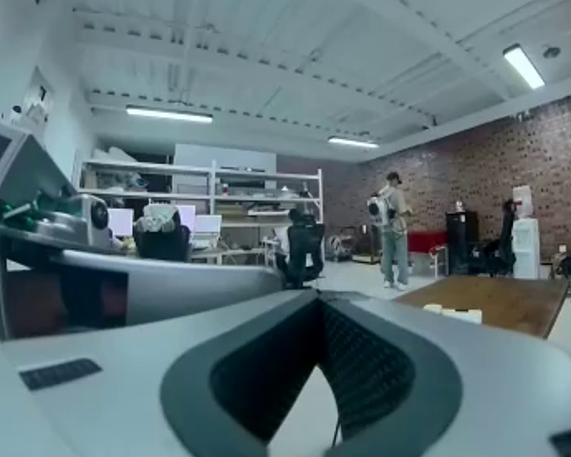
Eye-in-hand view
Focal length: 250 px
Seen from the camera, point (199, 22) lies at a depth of 70.8 in.
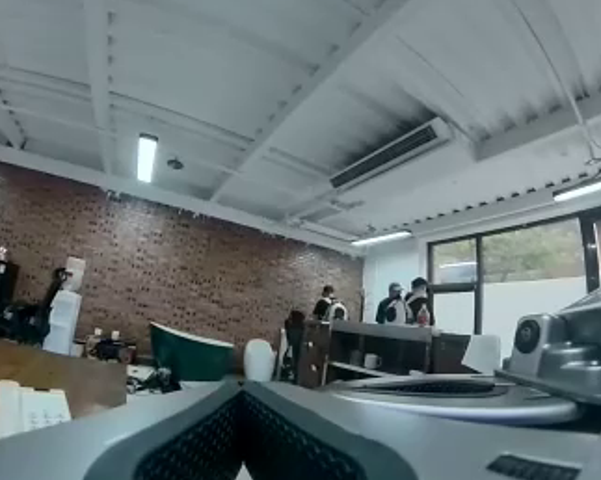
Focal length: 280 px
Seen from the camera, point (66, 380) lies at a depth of 26.6 in.
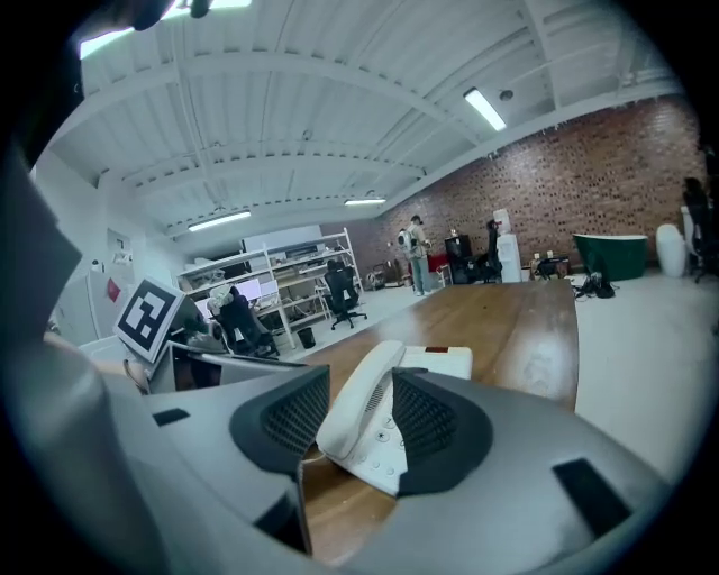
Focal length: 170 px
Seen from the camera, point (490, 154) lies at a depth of 87.1 in.
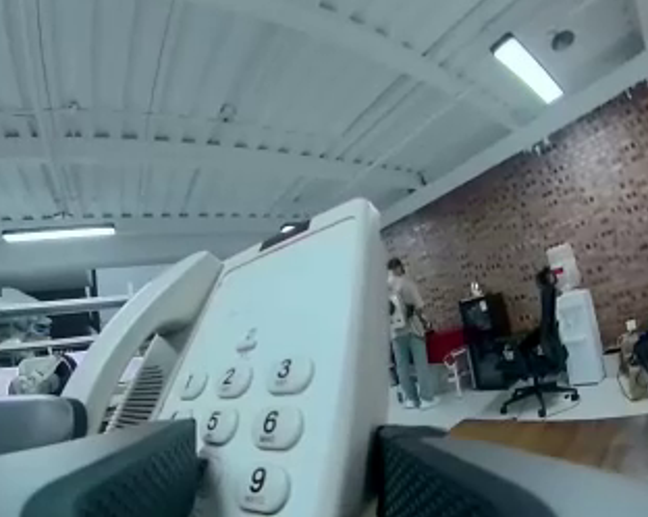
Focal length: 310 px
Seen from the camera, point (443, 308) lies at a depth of 162.3 in.
